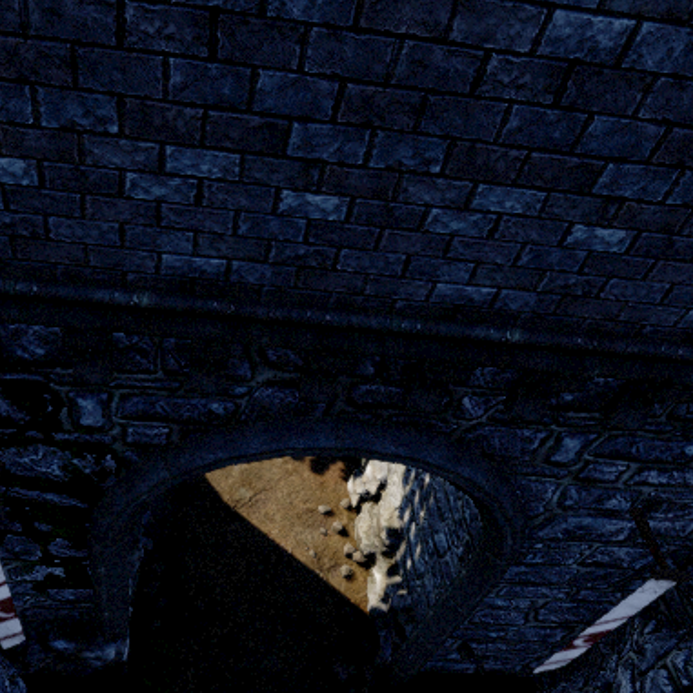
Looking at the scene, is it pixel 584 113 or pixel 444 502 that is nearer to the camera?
pixel 584 113

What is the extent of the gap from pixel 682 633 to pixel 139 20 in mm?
9276

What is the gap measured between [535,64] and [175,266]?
2383 millimetres

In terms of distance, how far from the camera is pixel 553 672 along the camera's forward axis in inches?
433

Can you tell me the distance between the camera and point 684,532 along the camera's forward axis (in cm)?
808

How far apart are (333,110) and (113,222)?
59.3 inches

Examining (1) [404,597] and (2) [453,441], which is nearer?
(2) [453,441]

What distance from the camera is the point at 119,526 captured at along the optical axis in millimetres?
6365

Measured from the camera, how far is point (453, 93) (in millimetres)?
3227

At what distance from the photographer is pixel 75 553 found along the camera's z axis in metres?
7.16

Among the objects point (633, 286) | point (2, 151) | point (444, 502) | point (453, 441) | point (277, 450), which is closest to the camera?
point (2, 151)

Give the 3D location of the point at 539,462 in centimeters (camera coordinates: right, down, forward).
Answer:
(199, 123, 670)

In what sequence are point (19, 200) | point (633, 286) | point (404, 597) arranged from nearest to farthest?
1. point (19, 200)
2. point (633, 286)
3. point (404, 597)

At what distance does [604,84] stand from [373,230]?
1437 millimetres

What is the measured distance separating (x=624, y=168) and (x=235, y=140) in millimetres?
2302

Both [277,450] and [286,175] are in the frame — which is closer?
[286,175]

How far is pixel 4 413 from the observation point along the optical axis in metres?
5.22

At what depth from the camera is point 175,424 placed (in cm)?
561

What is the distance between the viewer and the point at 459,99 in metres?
3.25

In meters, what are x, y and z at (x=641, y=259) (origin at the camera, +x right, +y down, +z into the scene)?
(1.91, -0.59, 4.22)

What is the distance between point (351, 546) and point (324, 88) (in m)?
11.1

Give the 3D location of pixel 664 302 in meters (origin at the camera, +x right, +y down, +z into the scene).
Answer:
(2.20, -0.32, 4.54)

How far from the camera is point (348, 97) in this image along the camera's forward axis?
10.3ft
